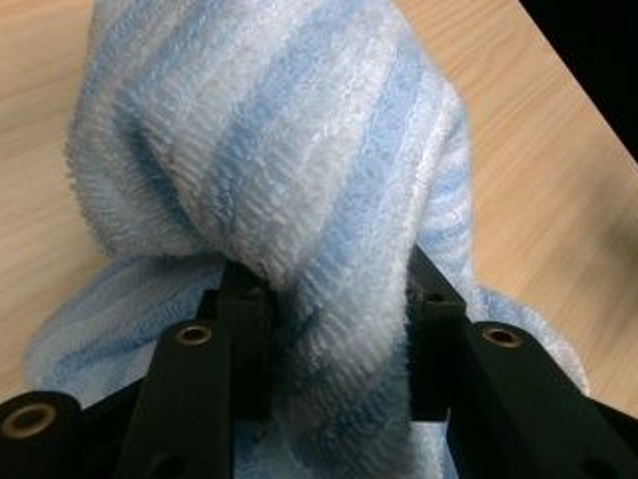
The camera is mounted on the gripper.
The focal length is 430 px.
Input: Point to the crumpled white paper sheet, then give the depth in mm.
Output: No crumpled white paper sheet in this image.
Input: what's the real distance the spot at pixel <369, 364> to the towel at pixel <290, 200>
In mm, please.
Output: 32
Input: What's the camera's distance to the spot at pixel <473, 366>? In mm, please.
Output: 69
